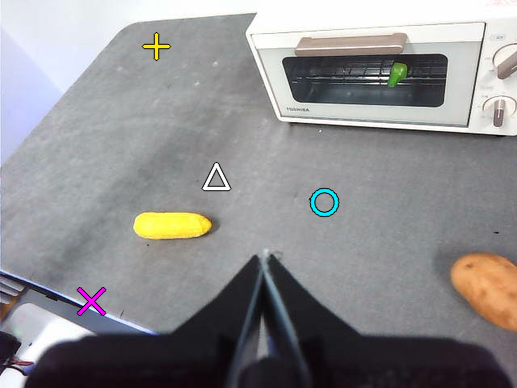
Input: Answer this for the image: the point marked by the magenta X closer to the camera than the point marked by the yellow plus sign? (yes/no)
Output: Yes.
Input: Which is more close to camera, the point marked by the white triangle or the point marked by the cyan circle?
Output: The point marked by the cyan circle.
